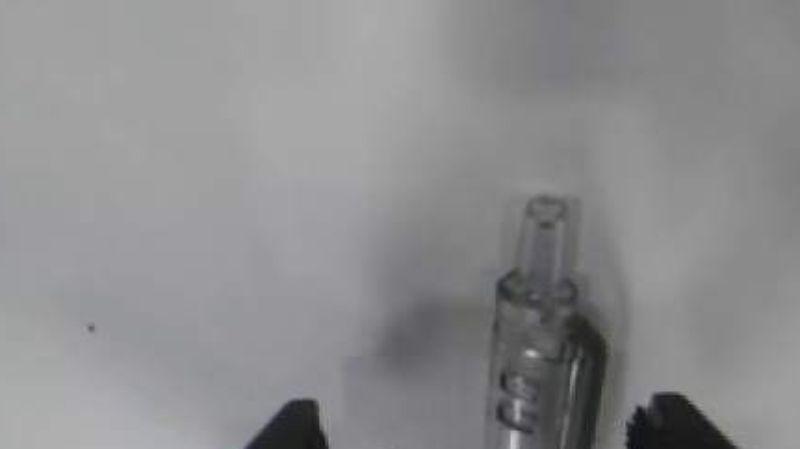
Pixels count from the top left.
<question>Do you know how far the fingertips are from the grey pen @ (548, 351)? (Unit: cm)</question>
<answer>1.4</answer>
